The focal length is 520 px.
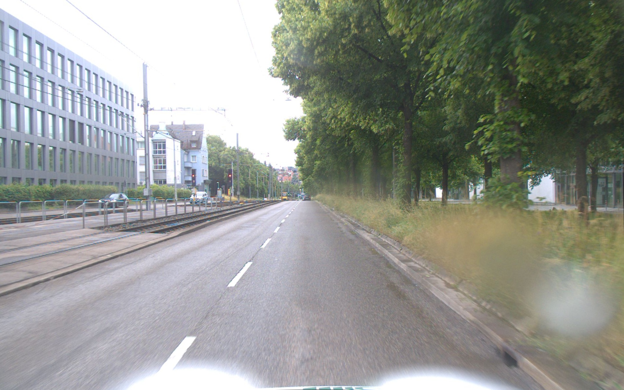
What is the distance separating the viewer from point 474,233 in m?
8.47

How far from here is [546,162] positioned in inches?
1221

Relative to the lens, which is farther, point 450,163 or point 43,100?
point 43,100

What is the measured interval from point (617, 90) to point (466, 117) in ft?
32.9

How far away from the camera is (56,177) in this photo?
196 ft

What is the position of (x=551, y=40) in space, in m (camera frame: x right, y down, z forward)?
(3.31, -2.03, 7.41)

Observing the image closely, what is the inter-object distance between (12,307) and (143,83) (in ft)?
116

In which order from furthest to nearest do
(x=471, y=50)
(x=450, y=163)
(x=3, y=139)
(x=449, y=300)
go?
(x=3, y=139), (x=450, y=163), (x=471, y=50), (x=449, y=300)

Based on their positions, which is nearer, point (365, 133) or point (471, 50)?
point (471, 50)

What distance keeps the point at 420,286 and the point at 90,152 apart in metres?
68.6

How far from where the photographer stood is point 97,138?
72.7 metres

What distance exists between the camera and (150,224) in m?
26.2

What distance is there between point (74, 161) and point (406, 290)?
6536cm

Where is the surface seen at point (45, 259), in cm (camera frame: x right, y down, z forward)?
(-558, 132, 1078)

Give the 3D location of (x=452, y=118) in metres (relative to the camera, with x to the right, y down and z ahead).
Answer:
(6.46, -3.31, 24.96)

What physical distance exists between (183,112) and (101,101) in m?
39.6

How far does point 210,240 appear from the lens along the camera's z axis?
1668cm

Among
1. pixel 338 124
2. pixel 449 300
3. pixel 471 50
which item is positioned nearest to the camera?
pixel 449 300

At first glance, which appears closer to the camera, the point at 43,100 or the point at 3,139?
the point at 3,139

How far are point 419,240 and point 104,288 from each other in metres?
6.20

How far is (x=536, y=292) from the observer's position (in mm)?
5502

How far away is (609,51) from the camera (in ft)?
36.8

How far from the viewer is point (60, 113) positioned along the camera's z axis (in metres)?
61.4
